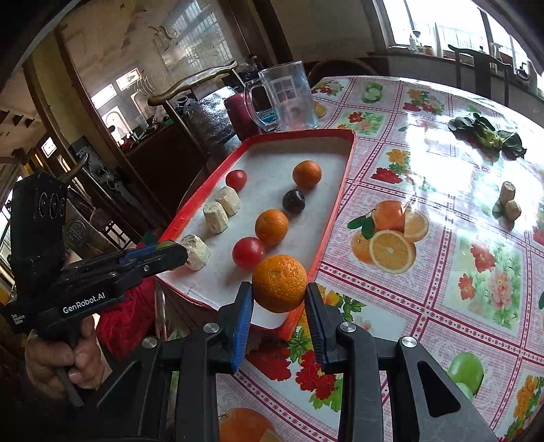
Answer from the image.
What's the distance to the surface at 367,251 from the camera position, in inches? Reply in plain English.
The surface at 367,251 sits 7.2 in from the camera.
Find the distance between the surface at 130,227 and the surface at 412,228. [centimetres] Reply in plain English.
The surface at 412,228 lies at a distance from the surface at 130,227 of about 92.3 cm.
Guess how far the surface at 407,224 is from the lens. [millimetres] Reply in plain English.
The camera sees the surface at 407,224 at a depth of 184 mm.
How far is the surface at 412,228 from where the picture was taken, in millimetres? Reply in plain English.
Relative to the camera, the surface at 412,228 sits at a depth of 178 mm.
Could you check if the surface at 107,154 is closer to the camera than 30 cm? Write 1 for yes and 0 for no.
0
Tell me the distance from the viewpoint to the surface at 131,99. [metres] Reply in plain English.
From the viewpoint of this photo, the surface at 131,99 is 2.952 m away.
